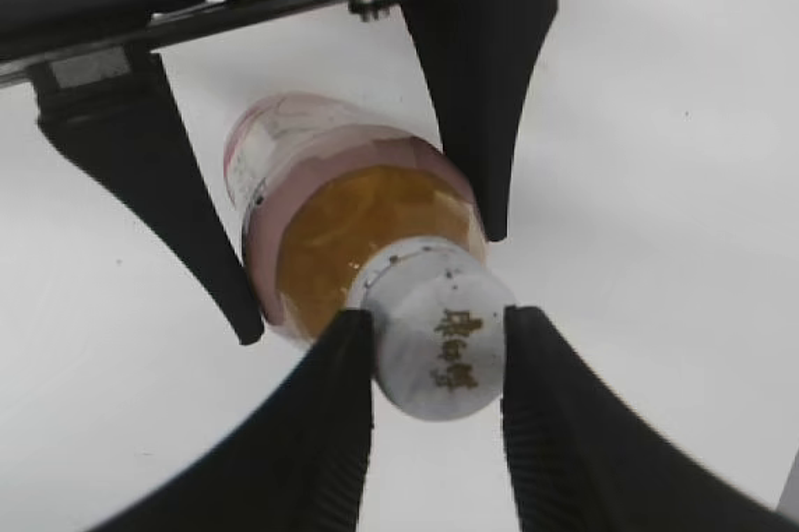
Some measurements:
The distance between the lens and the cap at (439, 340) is 12 centimeters.
